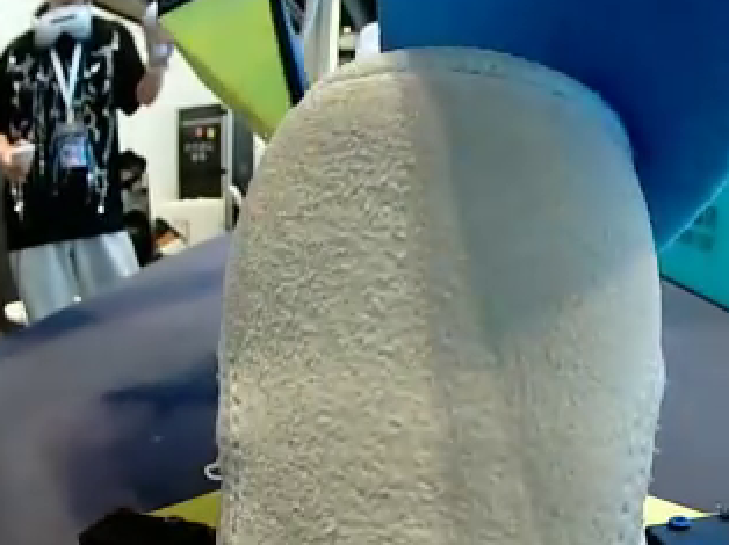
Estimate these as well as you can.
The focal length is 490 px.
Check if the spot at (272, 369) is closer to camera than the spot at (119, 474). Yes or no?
yes

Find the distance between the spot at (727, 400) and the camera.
Maybe 0.205 m.

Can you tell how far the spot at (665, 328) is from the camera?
Roughly 0.324 m from the viewpoint.

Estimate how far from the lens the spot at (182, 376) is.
The depth is 0.269 m.

